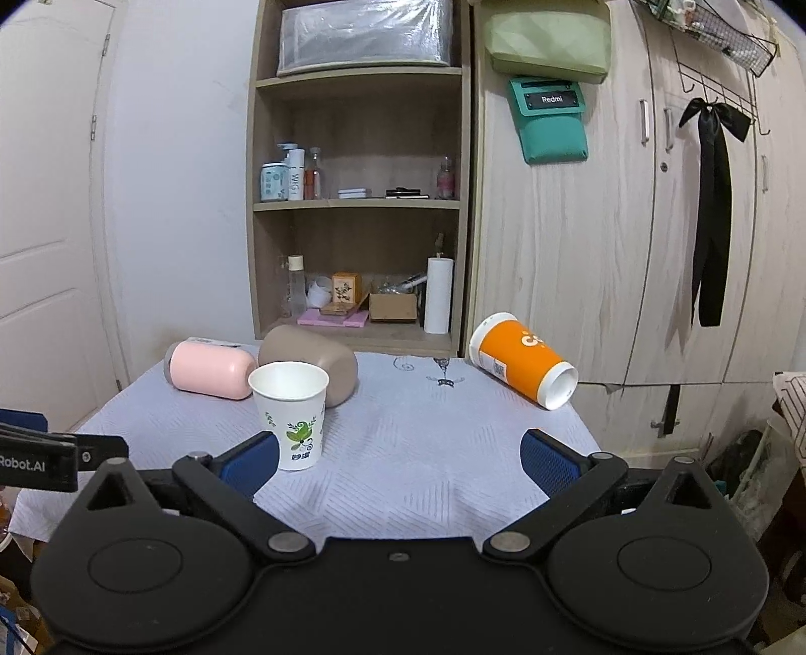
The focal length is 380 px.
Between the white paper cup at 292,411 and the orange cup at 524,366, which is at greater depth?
That would be the orange cup.
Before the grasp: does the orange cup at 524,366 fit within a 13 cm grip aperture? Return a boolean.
true
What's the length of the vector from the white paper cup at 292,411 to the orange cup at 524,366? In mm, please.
Just about 277 mm.
